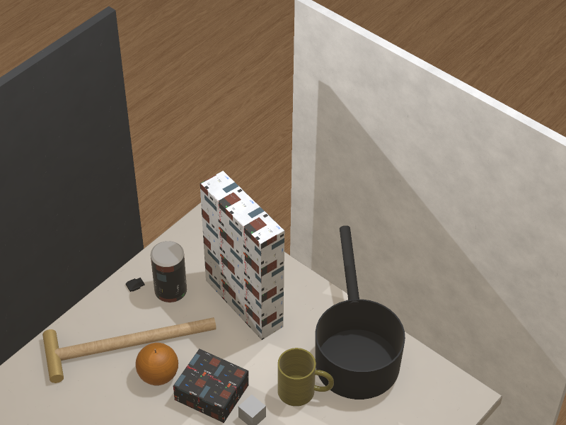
The hammer @ (x=114, y=343) is at a depth of 7.9ft.
The depth of the box @ (x=211, y=385) is 7.5ft.
Along the camera's viewing axis, the plug @ (x=134, y=284) is 8.2ft out.
The image puts the surface at (x=448, y=220) at a depth of 8.7ft.
The surface at (x=13, y=244) has a depth from the camera of 8.6ft.
Along the depth axis, the surface at (x=473, y=61) lies beyond the surface at (x=197, y=326) by 6.3ft.
Seen from the camera, the surface at (x=250, y=402) lies at a depth of 7.5ft.
Going straight from the plug @ (x=134, y=284) to the box @ (x=211, y=385) covers 1.1ft.
